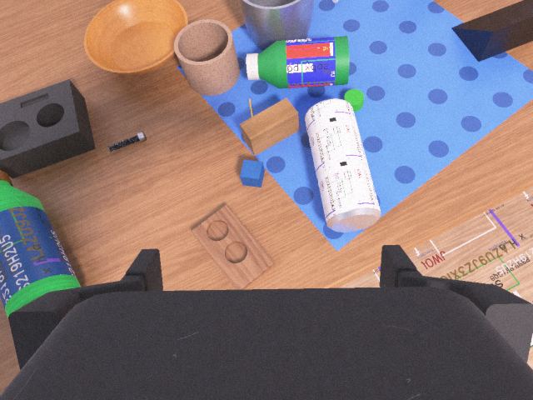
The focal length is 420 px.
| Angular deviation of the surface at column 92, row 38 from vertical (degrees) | 32 |
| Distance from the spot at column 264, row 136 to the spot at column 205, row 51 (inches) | 6 |
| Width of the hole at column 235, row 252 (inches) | 1 |
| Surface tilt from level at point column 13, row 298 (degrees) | 19 |
